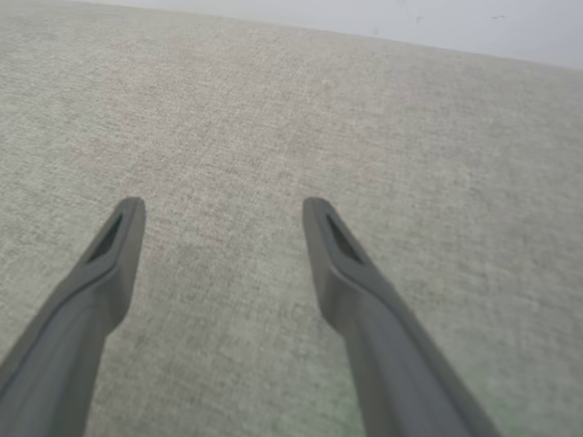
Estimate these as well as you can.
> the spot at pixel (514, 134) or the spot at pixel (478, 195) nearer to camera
It's the spot at pixel (478, 195).
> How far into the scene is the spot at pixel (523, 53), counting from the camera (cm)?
It's 42.4 centimetres away.
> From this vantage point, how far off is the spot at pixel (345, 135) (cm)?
Roughly 17.1 centimetres.
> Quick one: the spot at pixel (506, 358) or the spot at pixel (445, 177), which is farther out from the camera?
The spot at pixel (445, 177) is the farther one.
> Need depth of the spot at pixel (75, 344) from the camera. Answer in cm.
Close to 6.5 centimetres.
